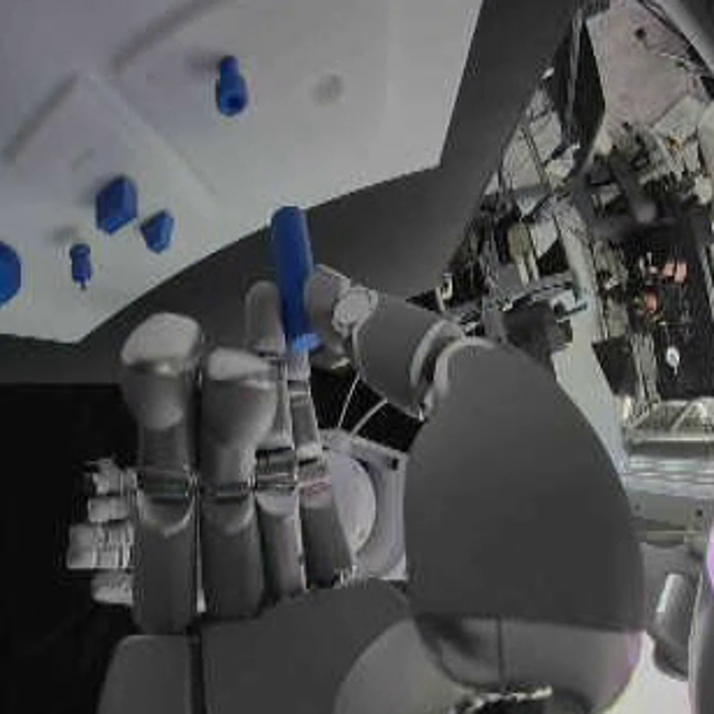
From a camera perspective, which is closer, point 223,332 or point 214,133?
point 214,133

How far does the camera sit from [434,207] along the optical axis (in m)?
0.309

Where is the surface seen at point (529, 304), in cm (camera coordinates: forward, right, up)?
(125.3, 75.8, 19.9)

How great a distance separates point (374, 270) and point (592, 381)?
9.803ft

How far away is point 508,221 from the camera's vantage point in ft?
4.036

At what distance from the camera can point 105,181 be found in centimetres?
12.5

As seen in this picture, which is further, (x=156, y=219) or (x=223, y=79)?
(x=156, y=219)

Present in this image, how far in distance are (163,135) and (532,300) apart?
1.420 meters

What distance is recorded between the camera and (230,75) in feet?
0.334

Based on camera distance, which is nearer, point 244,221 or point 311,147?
point 311,147

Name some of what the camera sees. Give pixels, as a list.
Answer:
- blue peg (293,274)

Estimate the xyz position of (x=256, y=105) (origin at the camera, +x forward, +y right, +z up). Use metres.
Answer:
(0.132, -0.049, 0.100)

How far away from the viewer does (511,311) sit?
4.238ft

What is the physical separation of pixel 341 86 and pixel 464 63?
7.0 centimetres

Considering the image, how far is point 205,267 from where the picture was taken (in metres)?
0.260

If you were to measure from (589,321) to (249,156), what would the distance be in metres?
3.205

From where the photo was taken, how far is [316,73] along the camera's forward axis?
12.8cm

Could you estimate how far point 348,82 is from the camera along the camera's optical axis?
0.139 meters
